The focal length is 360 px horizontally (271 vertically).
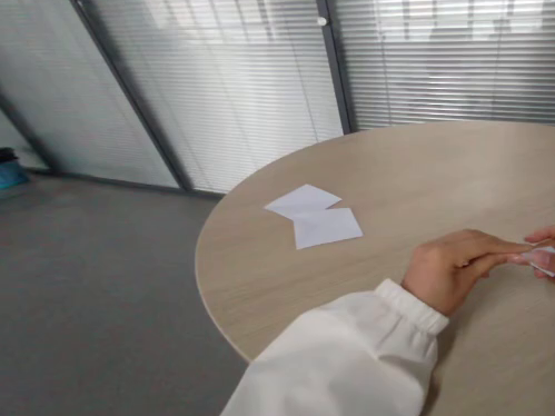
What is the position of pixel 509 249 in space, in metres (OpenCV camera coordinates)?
(0.184, 0.050, 0.257)

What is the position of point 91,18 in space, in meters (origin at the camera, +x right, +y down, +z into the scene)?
(-0.735, -1.057, 1.755)

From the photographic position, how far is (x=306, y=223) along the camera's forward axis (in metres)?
0.531

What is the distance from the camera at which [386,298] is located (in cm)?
28.3

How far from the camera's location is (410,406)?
9.75 inches

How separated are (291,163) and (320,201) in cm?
18.0

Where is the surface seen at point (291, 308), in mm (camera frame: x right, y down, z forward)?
(18, 137, 406)

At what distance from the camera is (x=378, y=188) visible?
58.3 cm

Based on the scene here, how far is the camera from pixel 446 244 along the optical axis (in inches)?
10.11

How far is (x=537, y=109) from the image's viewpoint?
1.395 m

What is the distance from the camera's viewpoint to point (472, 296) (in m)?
0.338

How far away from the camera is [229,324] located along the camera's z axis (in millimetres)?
413

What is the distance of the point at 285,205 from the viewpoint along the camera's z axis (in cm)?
58.9
